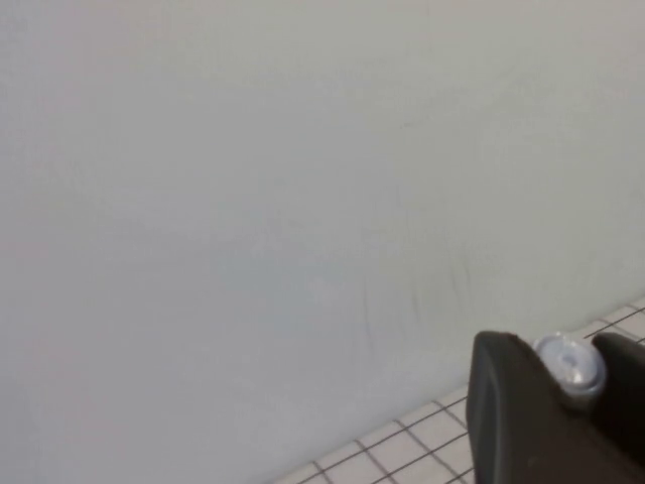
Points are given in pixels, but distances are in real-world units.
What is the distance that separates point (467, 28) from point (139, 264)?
1.106ft

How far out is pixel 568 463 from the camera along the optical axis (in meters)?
0.069

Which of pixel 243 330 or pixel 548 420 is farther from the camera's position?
pixel 243 330

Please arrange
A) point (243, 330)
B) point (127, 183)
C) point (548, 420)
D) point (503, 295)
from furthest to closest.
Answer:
point (503, 295)
point (243, 330)
point (127, 183)
point (548, 420)

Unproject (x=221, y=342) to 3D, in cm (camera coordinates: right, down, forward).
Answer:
(-8.9, 8.1, 52.9)

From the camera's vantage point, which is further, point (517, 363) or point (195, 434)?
point (195, 434)

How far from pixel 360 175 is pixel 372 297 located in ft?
0.411

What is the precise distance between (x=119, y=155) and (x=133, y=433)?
0.783 ft

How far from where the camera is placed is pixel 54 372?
1.540 feet

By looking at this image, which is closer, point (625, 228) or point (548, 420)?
point (548, 420)

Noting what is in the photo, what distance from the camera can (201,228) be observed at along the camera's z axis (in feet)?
1.581

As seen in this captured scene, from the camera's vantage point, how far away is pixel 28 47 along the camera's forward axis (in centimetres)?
39.0

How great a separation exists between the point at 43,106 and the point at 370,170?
26.0 cm

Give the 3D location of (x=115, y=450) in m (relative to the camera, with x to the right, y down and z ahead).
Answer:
(-0.176, 0.170, 0.520)

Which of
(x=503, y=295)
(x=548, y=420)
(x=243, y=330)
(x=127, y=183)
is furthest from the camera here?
(x=503, y=295)

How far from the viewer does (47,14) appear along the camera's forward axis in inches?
15.32

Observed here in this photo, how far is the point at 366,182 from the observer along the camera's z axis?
0.536 m

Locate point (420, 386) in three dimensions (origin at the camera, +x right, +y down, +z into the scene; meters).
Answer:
(0.103, 0.147, 0.655)

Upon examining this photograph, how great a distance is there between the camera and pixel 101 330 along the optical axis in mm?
474

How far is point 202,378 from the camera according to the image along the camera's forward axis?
534 millimetres

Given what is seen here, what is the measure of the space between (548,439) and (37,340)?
449mm

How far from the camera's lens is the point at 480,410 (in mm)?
99

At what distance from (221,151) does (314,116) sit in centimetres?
8.2
